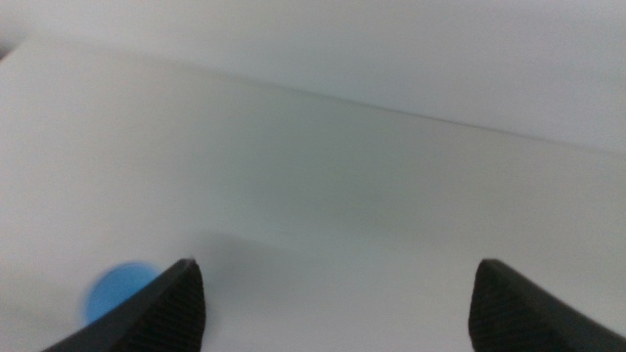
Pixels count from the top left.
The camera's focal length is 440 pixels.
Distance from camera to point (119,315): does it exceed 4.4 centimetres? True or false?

true

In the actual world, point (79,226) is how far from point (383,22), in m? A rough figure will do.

That's roughly 0.42 metres.

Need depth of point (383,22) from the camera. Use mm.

I'd estimate 505 millimetres.

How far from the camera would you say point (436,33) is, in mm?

That's 496 millimetres.

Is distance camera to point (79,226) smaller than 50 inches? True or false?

true

